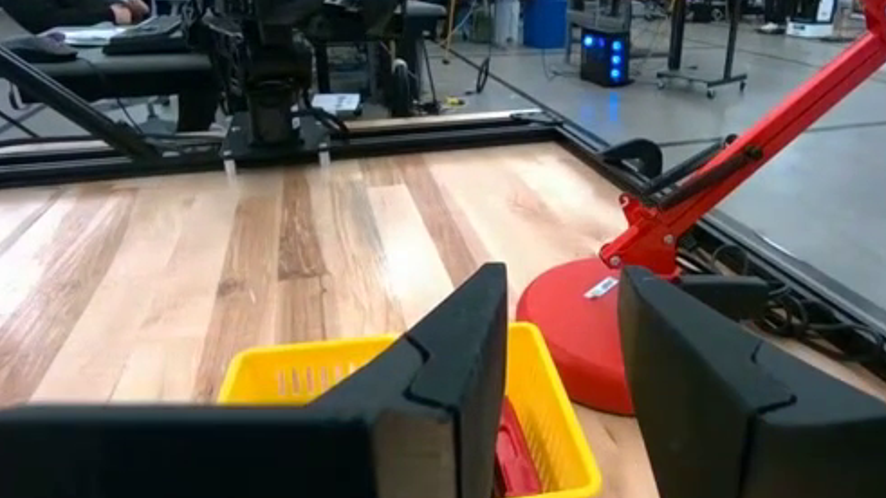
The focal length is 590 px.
The horizontal and vertical correction to target the yellow tray seen at (278,374) is 13 cm to the left and 13 cm down.
